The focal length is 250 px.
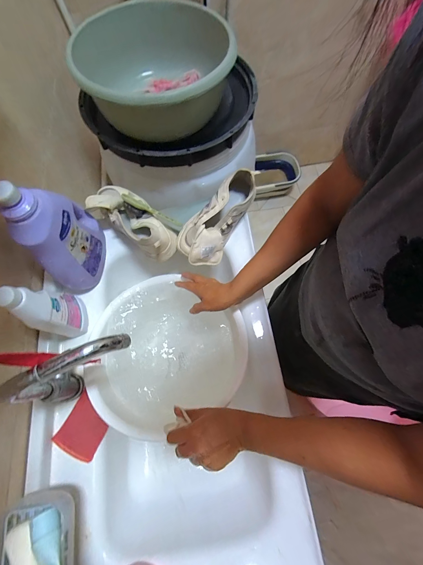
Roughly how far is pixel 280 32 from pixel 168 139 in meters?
0.86

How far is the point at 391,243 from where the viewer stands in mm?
258

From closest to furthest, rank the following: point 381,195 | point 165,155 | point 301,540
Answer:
1. point 381,195
2. point 301,540
3. point 165,155

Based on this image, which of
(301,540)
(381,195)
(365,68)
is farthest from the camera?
(365,68)

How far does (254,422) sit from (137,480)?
0.38 metres

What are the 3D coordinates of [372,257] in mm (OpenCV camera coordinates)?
(181, -28, 279)

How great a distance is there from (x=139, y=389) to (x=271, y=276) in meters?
0.37

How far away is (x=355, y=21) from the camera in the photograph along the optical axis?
1.11 meters

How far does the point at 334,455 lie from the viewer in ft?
1.03

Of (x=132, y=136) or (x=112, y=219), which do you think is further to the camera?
(x=132, y=136)

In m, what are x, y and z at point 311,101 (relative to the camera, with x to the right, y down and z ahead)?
(0.568, -1.027, 1.407)

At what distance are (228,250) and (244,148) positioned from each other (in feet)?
1.32

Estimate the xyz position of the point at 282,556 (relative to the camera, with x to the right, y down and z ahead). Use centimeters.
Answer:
(12.1, 46.8, 42.3)

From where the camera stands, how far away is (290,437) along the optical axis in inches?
13.71

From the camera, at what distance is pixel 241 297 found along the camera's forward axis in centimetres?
48.1

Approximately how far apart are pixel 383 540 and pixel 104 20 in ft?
4.61

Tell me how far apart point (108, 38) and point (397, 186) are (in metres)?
0.84

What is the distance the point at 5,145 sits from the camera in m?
0.52

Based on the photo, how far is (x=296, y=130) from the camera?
153.9 centimetres

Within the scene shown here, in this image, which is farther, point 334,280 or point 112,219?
point 112,219

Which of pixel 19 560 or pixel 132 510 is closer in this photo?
pixel 19 560

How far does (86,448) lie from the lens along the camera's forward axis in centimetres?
46.9

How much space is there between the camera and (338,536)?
57.0cm
